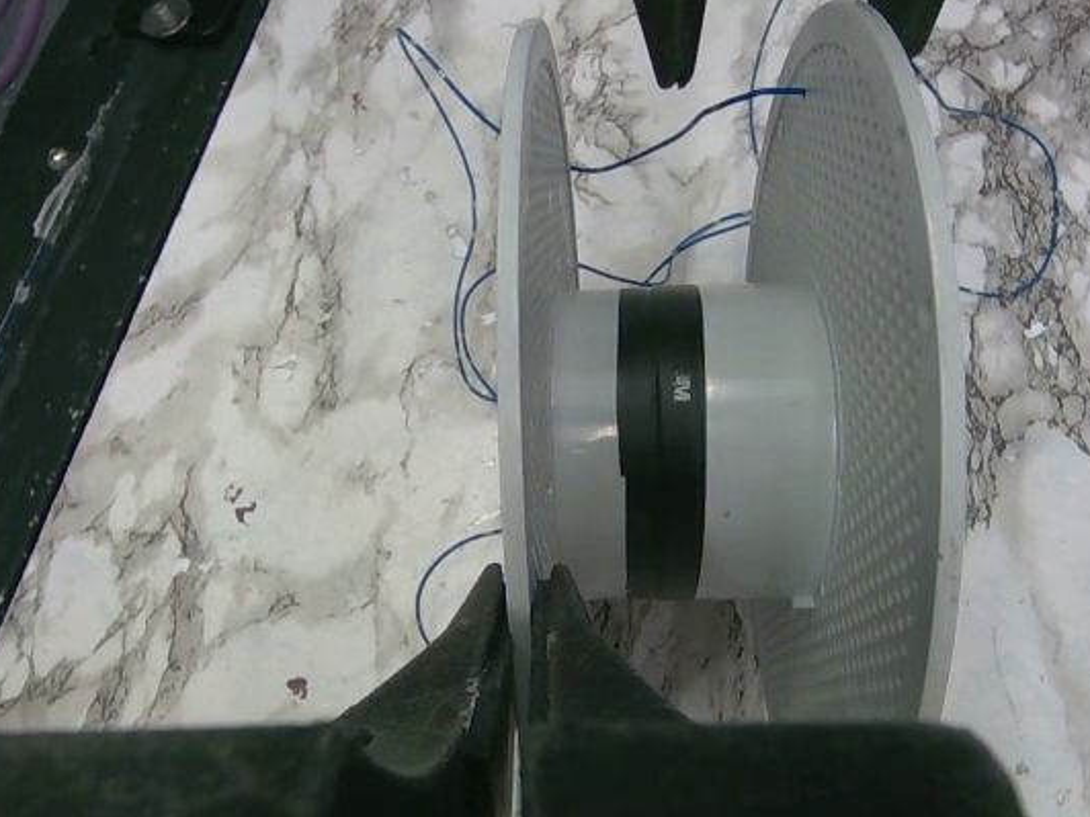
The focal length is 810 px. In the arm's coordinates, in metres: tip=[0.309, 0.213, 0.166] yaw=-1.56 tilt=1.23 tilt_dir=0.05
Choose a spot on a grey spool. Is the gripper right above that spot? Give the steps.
Grey spool: at (834, 353)
Going straight down, the gripper lands at: (538, 586)
Gap right in the image ≈ 0.061 m
Gap up in the image ≈ 0.050 m
Image right, in the arm's axes = (cos(yaw), sin(yaw)) = (cos(-1.56), sin(-1.56)) = (0.011, -1.000)
Image up, in the arm's axes = (-sin(yaw), cos(yaw)) = (1.000, 0.011)
Move = gap right × image right + gap up × image up = 0.061 × (0.011, -1.000) + 0.050 × (1.000, 0.011) = (0.051, -0.060) m
New position = tip + move = (0.309, 0.213) + (0.051, -0.060) = (0.360, 0.153) m
Length of the move = √(0.051² + (-0.060)²) = 0.079 m
Lined up (within 0.02 m)? 0.079 ≥ 0.02, so no
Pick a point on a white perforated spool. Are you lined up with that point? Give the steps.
White perforated spool: at (853, 228)
Going straight down, the gripper lands at: (538, 586)
Gap right in the image ≈ 0.063 m
Gap up in the image ≈ 0.065 m
Image right, in the arm's axes = (cos(yaw), sin(yaw)) = (cos(-1.56), sin(-1.56)) = (0.011, -1.000)
Image up, in the arm's axes = (-sin(yaw), cos(yaw)) = (1.000, 0.011)
Move = gap right × image right + gap up × image up = 0.063 × (0.011, -1.000) + 0.065 × (1.000, 0.011) = (0.066, -0.062) m
New position = tip + move = (0.309, 0.213) + (0.066, -0.062) = (0.375, 0.151) m
Length of the move = √(0.066² + (-0.062)²) = 0.091 m
Lined up (within 0.02 m)? 0.091 ≥ 0.02, so no
